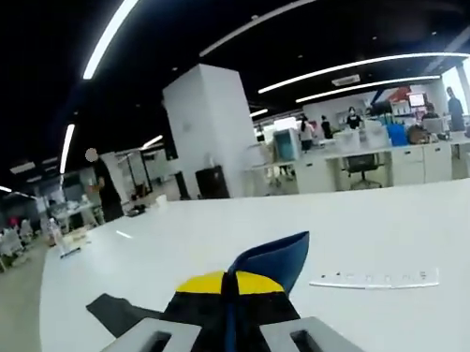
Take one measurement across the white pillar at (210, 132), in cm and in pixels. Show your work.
Real size ≈ 144.3 cm
Edge pixels: (174, 142), (252, 121)
Size in the image = sqrt((252 - 174)^2 + (142 - 121)^2) = 81 px
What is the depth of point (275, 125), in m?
5.25
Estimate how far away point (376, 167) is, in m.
2.39
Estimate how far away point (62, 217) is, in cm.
406.6
